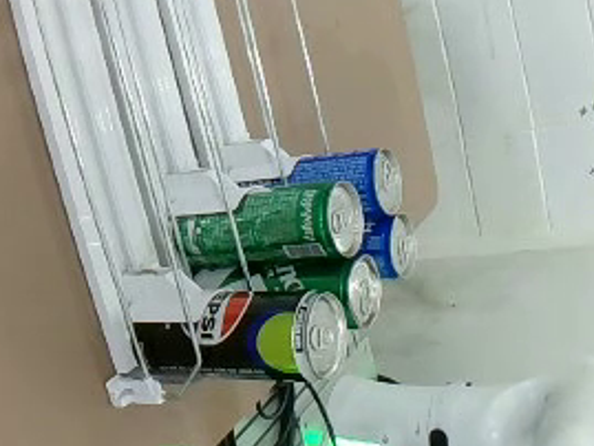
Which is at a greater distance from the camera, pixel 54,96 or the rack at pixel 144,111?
The rack at pixel 144,111 is deeper.
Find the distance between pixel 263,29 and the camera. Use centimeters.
It's 72.5 centimeters away.
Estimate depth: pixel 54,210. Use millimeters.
Estimated at 487 millimeters.
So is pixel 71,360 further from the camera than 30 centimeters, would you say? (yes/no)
yes
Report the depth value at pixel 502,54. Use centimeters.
189.6 centimeters or so.
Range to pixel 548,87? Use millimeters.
The camera is 1864 millimeters from pixel 548,87.
